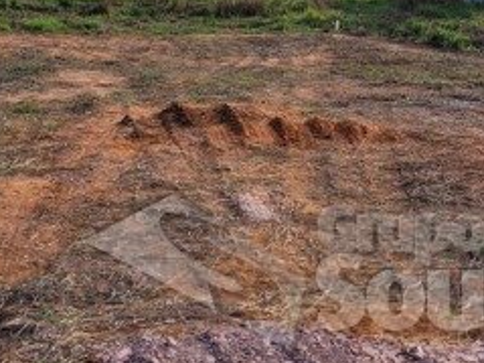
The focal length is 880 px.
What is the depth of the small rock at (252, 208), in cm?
616.2
